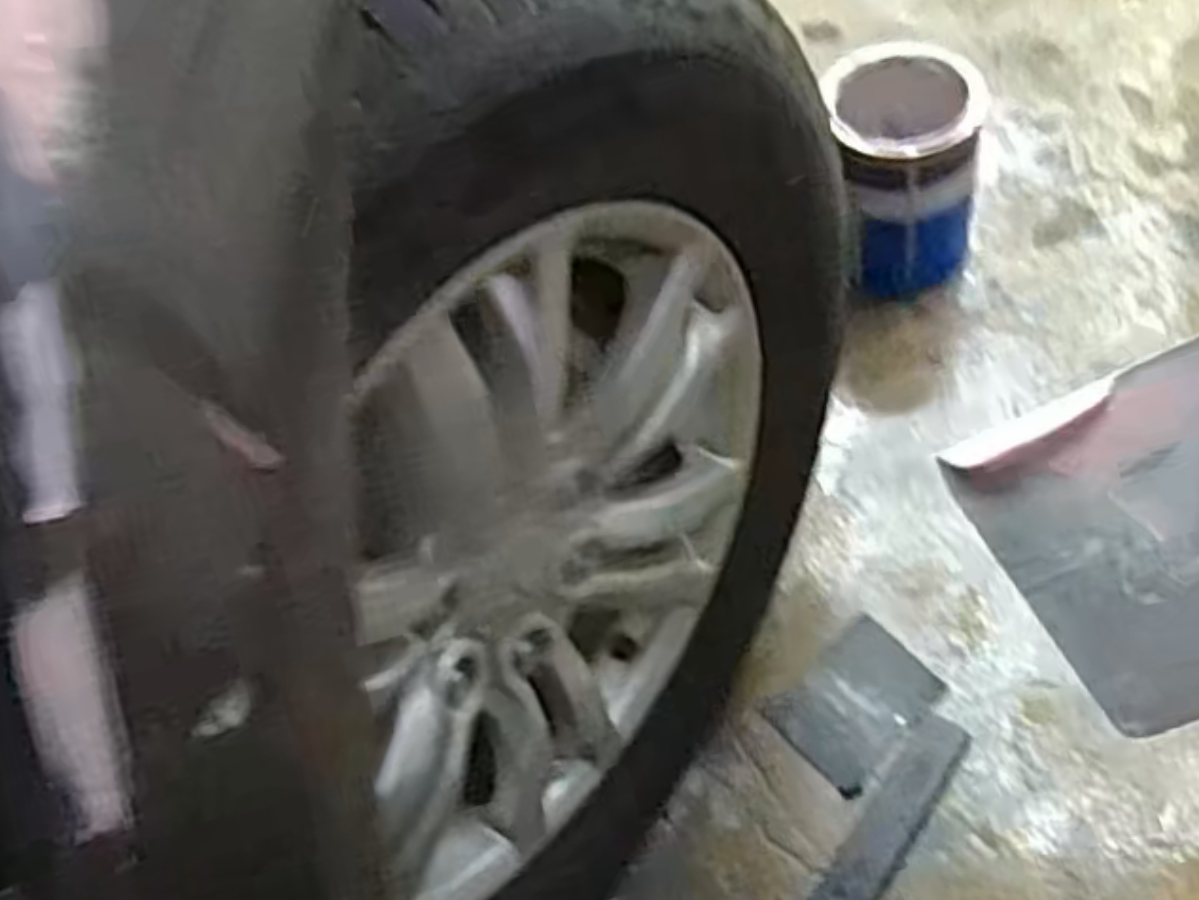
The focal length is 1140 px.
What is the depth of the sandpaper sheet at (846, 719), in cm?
102.7
